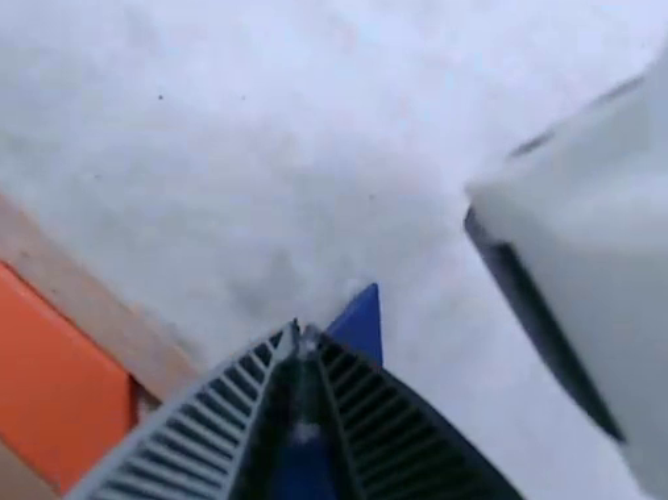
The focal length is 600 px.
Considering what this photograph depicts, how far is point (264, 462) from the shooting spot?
0.100 meters

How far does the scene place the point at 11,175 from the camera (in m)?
0.120

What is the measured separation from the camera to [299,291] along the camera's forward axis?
125 mm

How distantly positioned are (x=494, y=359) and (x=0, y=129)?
11.3 centimetres

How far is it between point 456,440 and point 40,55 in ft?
0.357

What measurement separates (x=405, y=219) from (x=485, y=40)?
43 millimetres

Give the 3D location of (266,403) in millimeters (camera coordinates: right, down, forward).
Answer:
(-12, 27, 105)

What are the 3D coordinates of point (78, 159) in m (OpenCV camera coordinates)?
(-0.052, -0.018, 0.121)

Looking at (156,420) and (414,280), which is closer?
(156,420)

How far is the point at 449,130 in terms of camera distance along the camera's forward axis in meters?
0.129

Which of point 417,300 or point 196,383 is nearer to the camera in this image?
point 196,383

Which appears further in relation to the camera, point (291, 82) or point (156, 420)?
point (291, 82)

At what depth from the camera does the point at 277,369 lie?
0.113 metres

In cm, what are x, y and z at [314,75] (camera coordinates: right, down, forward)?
(-0.4, -3.7, 12.7)

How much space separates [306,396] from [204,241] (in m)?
0.037

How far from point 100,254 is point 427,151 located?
7.1cm

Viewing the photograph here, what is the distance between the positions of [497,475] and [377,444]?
0.73 inches

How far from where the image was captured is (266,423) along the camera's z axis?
0.338 ft

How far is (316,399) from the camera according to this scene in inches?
4.55

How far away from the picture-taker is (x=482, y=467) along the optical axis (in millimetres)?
91

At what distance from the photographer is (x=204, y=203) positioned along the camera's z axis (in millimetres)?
123
